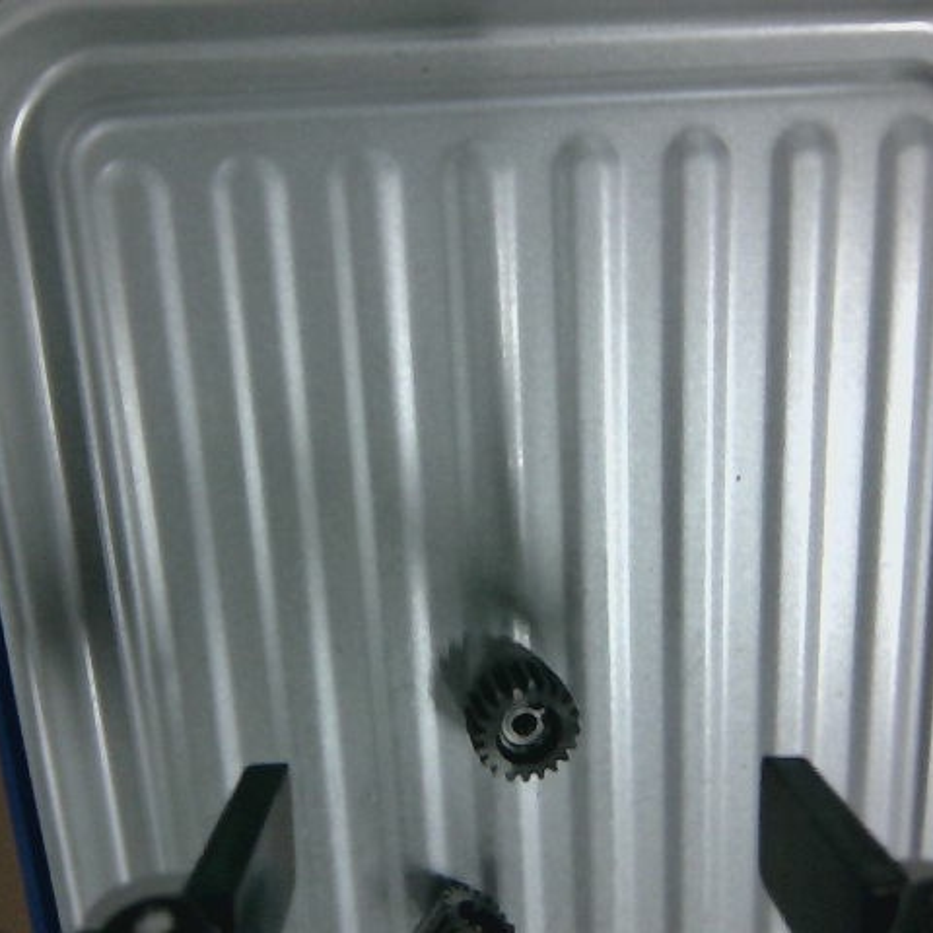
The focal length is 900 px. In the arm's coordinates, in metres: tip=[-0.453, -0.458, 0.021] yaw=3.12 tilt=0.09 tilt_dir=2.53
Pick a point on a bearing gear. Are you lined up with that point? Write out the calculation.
Bearing gear: pixel (521, 714)
Going straight down, the gripper lands at: (510, 753)
Offset right in the picture ~ 0.003 m
Offset up in the picture ~ 0.006 m
Picture right, in the arm's axes = (cos(yaw), sin(yaw)) = (cos(3.12), sin(3.12)) = (-1.000, 0.022)
Picture up, in the arm's axes = (-sin(yaw), cos(yaw)) = (-0.022, -1.000)
Move = offset right * picture right + offset up * picture up = 0.003 * (-1.000, 0.022) + 0.006 * (-0.022, -1.000) = (-0.003, -0.006) m
Target = tip + move = (-0.453, -0.458) + (-0.003, -0.006) = (-0.456, -0.464) m
Length of the move = sqrt((-0.003)**2 + (-0.006)**2) = 0.007 m
Lined up (within 0.02 m)? 0.007 < 0.02, so yes
